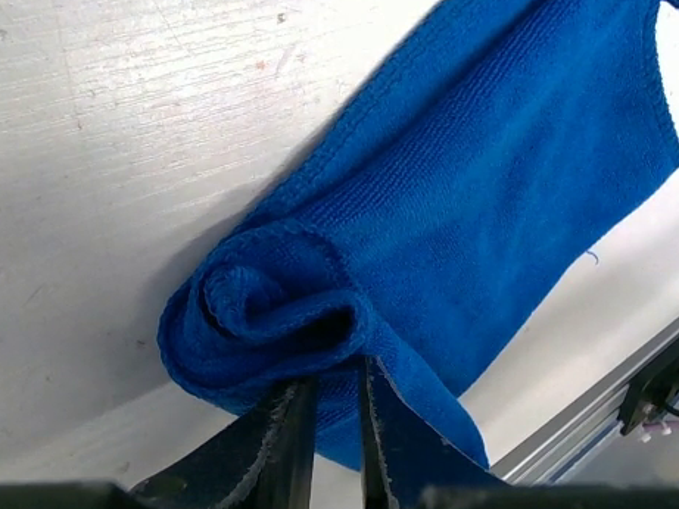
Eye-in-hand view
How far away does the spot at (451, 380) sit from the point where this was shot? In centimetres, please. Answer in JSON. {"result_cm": 22.4}
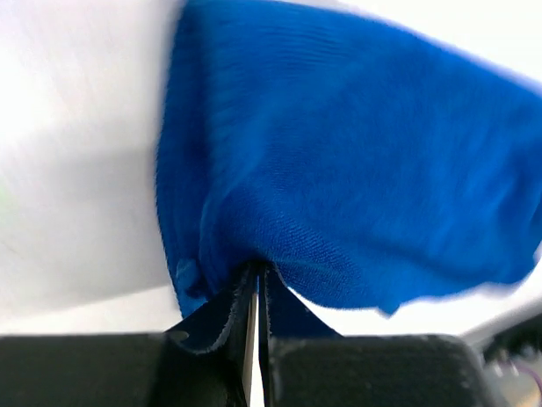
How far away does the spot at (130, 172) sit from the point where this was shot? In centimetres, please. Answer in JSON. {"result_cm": 10.8}
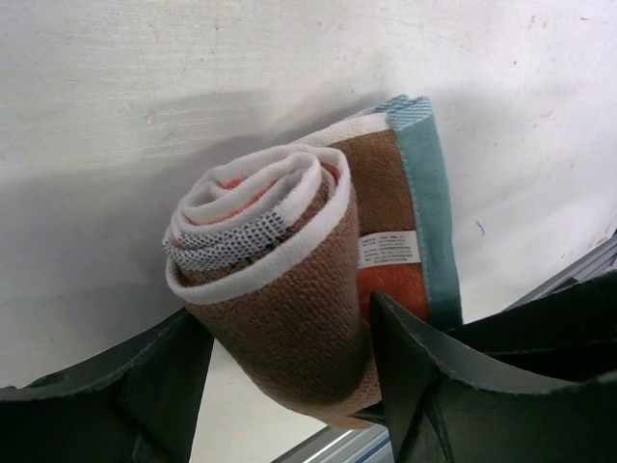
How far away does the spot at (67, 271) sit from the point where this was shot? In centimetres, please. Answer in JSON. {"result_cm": 11.4}
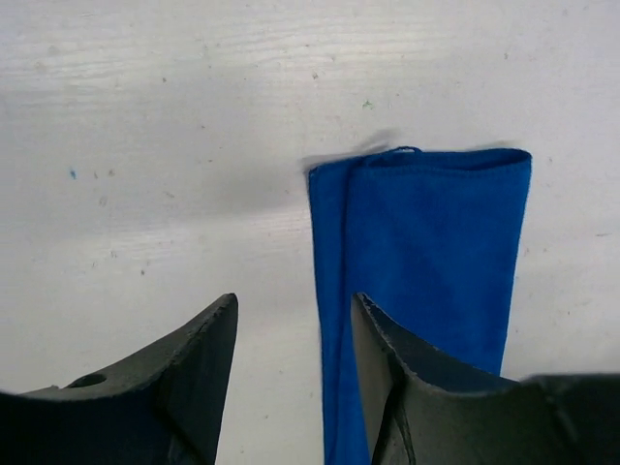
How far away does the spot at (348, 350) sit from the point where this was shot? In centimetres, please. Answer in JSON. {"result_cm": 26.1}
